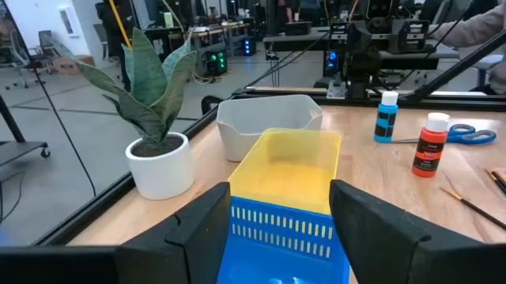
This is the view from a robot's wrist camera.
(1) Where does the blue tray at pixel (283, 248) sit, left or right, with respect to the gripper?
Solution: right
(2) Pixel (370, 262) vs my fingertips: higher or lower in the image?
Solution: Lower.
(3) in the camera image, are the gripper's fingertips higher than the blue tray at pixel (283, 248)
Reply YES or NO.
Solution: YES.
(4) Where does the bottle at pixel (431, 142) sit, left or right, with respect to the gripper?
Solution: right
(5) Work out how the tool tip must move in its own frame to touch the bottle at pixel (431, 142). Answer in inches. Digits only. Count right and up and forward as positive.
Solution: 9.8, -2.7, 10.1
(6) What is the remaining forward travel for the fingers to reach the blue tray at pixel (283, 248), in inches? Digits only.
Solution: 5.3
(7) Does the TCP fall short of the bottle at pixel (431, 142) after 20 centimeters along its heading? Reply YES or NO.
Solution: YES.
